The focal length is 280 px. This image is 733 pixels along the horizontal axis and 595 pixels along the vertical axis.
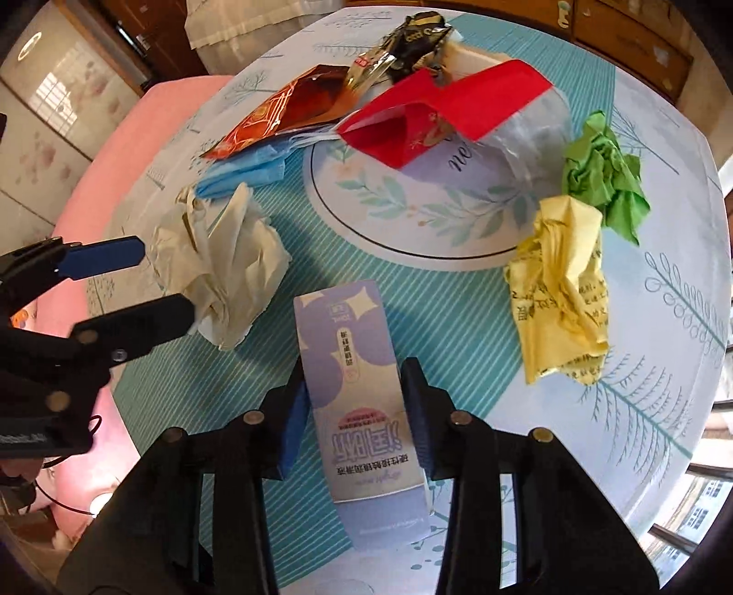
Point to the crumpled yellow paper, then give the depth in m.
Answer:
[561,293], 0.087 m

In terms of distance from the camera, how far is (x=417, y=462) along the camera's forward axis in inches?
3.16

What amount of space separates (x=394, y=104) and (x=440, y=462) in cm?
19.5

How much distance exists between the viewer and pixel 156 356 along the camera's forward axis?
17.5 cm

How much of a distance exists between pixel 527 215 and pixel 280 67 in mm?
348

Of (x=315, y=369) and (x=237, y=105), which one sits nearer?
(x=315, y=369)

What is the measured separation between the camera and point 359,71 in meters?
0.17

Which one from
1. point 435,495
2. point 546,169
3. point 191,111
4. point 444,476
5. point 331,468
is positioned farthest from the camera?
point 191,111

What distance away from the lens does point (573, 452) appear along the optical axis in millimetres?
90

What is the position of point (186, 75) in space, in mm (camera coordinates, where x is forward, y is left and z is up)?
(1731, 1642, 2033)

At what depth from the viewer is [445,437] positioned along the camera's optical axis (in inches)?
2.78

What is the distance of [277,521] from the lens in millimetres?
116

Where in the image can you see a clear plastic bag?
[535, 132]

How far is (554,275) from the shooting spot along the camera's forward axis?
0.09 m

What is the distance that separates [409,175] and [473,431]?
14.5 cm

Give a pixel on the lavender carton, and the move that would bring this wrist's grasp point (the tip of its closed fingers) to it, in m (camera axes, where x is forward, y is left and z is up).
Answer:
(352, 389), offset (-0.036, 0.003, 0.001)

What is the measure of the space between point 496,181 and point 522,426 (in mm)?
136

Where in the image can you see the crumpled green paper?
(604, 179)

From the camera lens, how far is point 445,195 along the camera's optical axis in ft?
0.50

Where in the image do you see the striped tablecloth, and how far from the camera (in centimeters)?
(426, 293), 13.8 centimeters

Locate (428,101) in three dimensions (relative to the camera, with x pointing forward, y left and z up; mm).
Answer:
(99, -30, 80)

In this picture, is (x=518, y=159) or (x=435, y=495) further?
(x=518, y=159)
